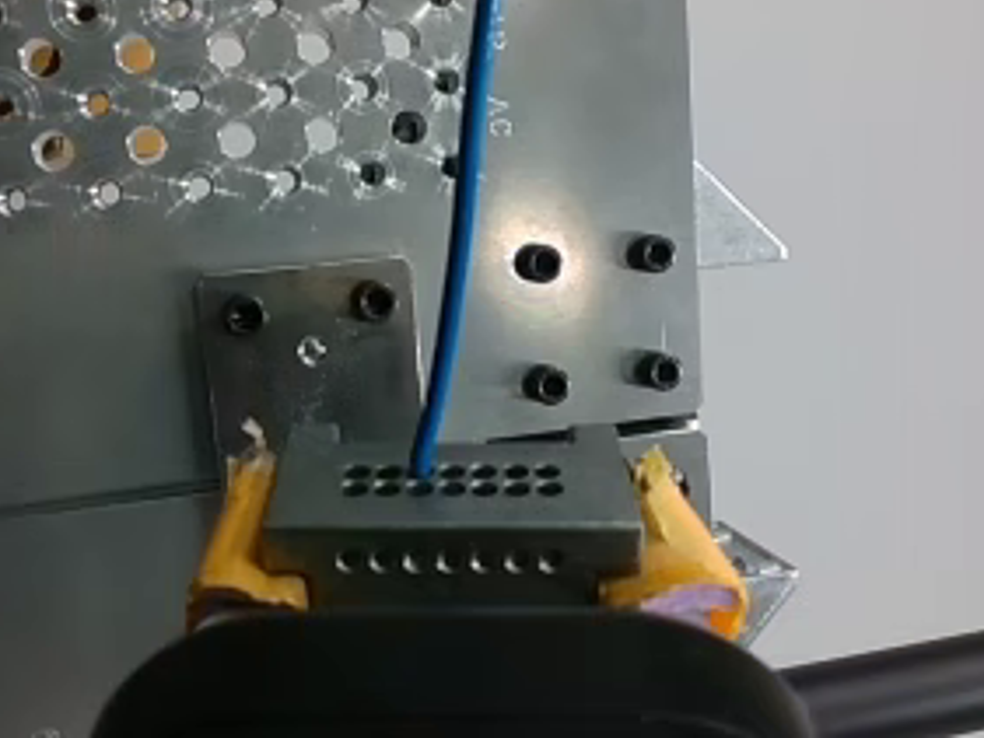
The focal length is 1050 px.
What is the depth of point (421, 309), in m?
0.26
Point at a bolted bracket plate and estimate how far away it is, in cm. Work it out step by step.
Pixel: (302, 379)
Edges: (200, 369), (419, 348)
Apparent size = √((419 − 200)² + (369 − 348)²) = 220 px
Physical size ≈ 5.1 cm
Distance = focal length × physical size ÷ apparent size = 1050 × 5.1 ÷ 220 = 24.3 cm
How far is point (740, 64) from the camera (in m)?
0.30
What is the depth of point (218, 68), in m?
0.24
